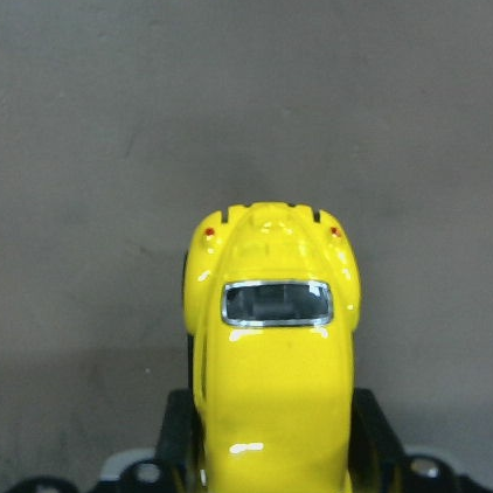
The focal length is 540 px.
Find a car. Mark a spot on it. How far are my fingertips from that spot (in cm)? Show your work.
Where the fingertips would meet: pixel (271, 426), depth ≈ 16.0 cm
Car: pixel (270, 268), depth ≈ 12.8 cm
Forward = object depth - fingertip depth = 12.8 - 16.0 = -3.2 cm
Right of the fingertips ≈ -0.2 cm
Down from the fingertips ≈ -4.9 cm
Distance = √(forward² + right² + down²) = √((-3.2)² + (-0.2)² + (-4.9)²) = 5.9 cm
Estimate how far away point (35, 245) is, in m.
0.176
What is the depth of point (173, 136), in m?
0.172
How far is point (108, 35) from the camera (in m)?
0.166
